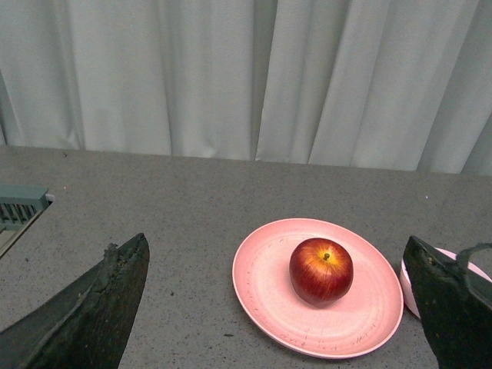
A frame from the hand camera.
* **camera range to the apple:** 368 millimeters
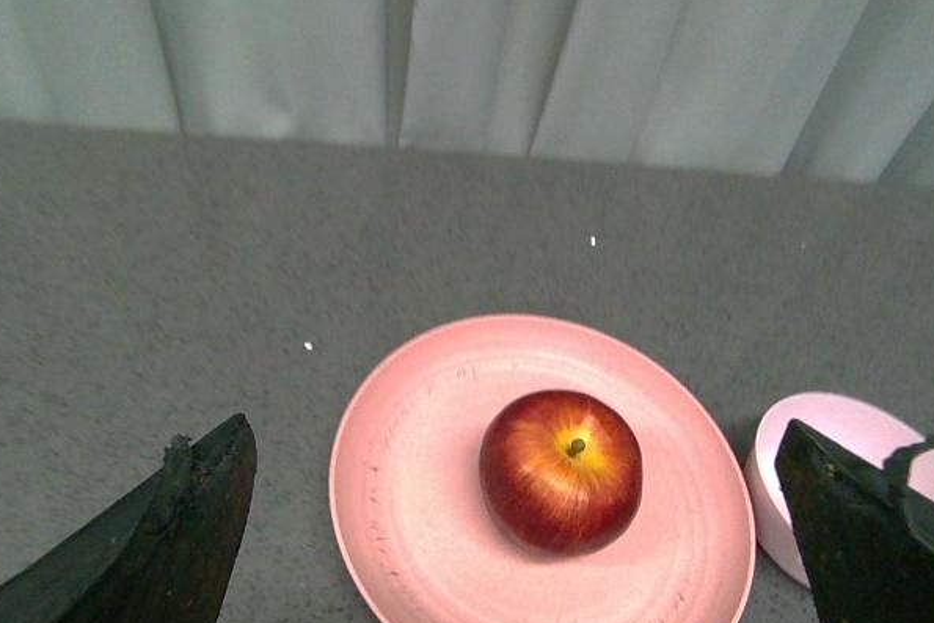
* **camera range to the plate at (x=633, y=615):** 313 millimeters
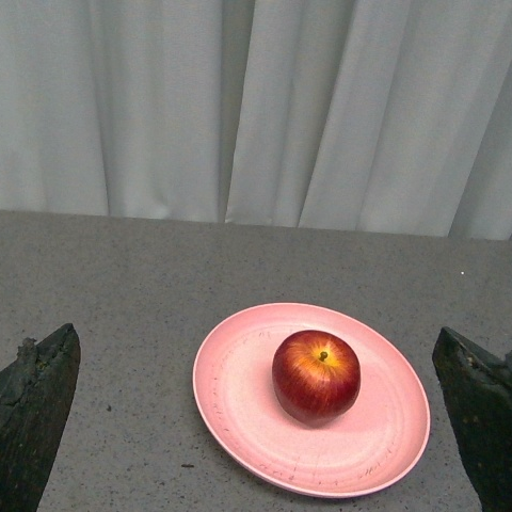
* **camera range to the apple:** 368 millimeters
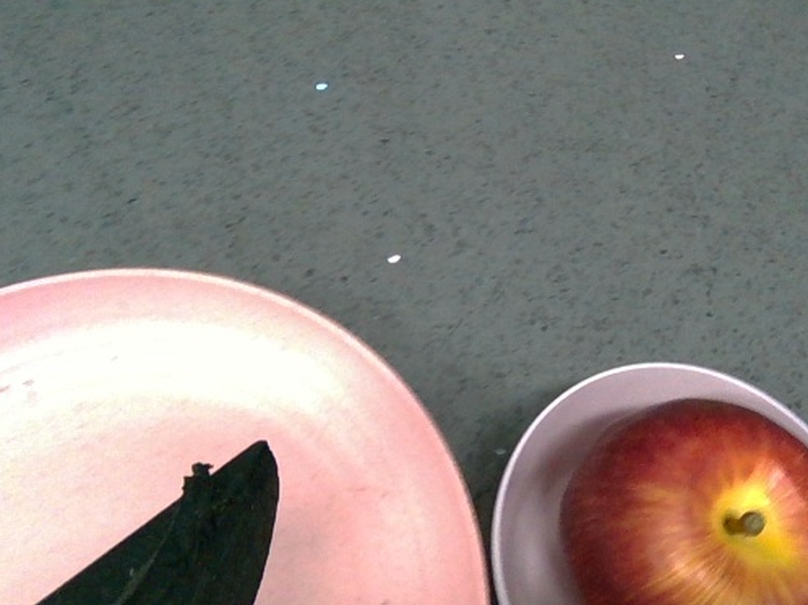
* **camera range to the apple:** 162 millimeters
